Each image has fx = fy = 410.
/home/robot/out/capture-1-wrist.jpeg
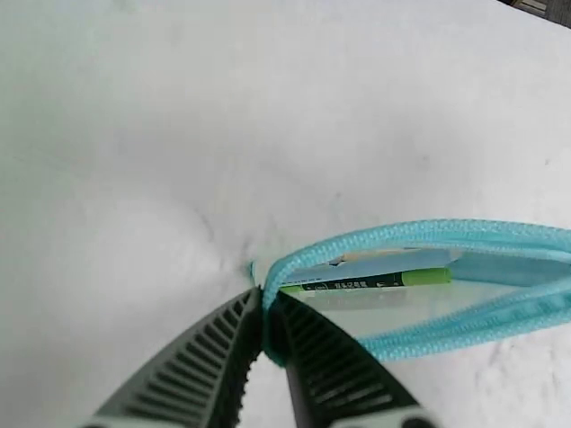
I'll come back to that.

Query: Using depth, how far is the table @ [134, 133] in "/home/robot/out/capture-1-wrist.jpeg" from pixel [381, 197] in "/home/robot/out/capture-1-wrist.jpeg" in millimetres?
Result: 182
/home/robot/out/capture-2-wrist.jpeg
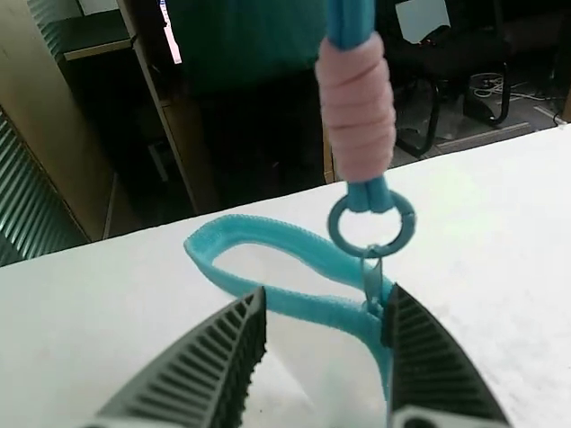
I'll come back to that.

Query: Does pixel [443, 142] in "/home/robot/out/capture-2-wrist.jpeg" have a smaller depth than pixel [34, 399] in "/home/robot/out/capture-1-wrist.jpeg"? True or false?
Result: False.
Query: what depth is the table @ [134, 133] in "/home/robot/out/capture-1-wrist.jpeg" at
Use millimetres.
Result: 291
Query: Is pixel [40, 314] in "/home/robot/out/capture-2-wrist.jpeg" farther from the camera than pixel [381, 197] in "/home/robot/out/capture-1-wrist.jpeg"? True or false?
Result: True.
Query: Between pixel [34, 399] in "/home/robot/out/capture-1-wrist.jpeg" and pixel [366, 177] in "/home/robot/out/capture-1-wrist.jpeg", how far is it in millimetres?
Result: 261
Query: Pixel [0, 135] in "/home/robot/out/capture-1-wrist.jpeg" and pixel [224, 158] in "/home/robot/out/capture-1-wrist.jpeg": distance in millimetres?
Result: 159
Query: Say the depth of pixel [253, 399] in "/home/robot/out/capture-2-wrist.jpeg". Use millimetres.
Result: 327
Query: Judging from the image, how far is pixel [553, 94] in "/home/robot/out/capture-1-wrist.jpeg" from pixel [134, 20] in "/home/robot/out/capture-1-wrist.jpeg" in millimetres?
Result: 325
